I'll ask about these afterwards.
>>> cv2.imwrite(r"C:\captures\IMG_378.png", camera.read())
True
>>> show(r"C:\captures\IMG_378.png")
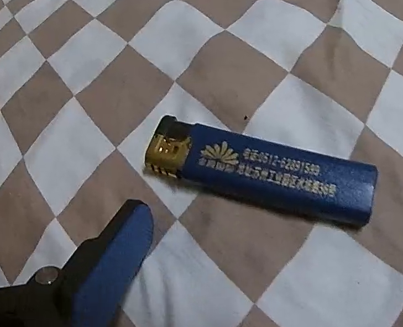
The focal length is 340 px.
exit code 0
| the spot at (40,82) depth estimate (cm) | 16.4 |
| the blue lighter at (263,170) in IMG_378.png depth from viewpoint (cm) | 10.8 |
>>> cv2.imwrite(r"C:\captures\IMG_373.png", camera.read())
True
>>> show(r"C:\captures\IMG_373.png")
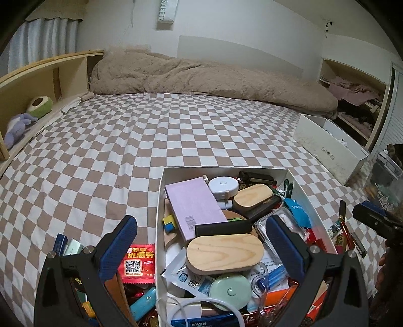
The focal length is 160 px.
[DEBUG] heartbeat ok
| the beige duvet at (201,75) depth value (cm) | 81.2 |
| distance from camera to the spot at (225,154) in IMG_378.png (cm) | 11.4 |
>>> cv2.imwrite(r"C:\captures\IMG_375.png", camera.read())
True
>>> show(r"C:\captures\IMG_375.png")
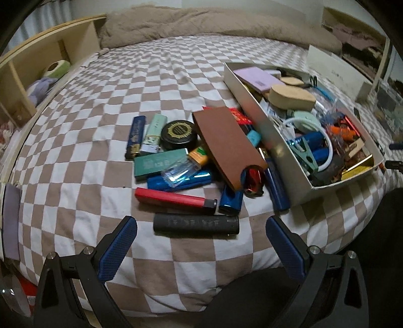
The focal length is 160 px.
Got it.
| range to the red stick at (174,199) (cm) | 13.7 |
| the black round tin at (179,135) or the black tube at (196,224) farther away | black round tin |
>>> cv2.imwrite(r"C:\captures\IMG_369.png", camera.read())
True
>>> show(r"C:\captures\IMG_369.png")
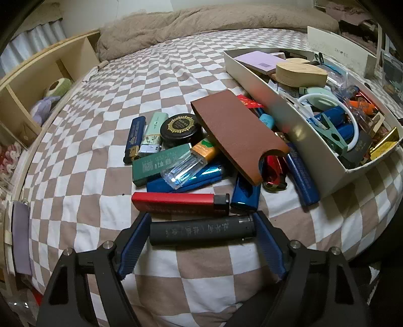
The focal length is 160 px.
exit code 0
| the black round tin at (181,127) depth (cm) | 16.4 |
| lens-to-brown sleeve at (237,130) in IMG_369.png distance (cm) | 12.5 |
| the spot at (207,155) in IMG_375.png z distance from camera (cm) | 16.6 |
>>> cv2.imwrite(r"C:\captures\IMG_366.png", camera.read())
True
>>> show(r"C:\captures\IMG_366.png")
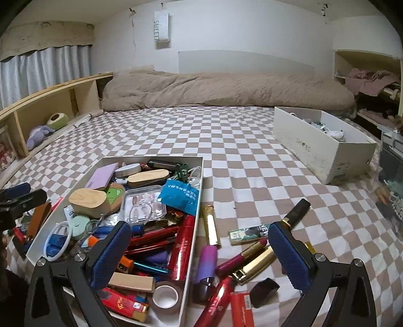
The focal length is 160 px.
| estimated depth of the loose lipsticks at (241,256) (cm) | 17.5 |
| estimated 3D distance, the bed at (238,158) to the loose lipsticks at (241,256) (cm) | 28.9 |
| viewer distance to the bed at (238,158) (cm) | 42.7 |
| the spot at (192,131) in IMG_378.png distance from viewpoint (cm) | 12.1 |
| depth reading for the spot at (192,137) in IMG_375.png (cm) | 18.8 |
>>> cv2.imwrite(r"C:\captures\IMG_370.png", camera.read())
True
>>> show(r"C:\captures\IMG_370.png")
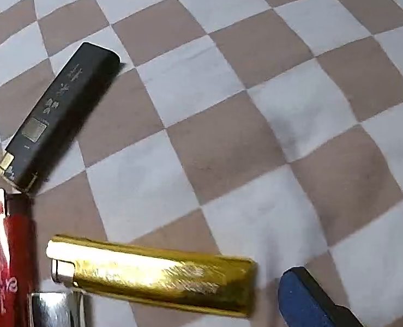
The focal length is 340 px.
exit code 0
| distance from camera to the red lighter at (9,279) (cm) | 11.5 |
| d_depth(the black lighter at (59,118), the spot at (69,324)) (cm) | 3.5 |
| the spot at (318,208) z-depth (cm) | 12.2 |
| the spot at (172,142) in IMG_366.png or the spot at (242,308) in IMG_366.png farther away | spot at (172,142) in IMG_366.png |
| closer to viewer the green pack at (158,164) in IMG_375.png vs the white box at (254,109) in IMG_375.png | green pack |
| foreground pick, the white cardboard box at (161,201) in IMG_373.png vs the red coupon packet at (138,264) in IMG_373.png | red coupon packet |
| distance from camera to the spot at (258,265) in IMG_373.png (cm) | 16.4 |
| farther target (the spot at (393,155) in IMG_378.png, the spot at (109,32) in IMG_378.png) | spot at (109,32) in IMG_378.png |
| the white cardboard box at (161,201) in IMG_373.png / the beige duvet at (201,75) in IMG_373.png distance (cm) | 87.1 |
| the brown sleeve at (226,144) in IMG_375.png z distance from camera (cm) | 15.7 |
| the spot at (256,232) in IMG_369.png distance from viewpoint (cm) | 10.0 |
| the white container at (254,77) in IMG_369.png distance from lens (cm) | 16.3 |
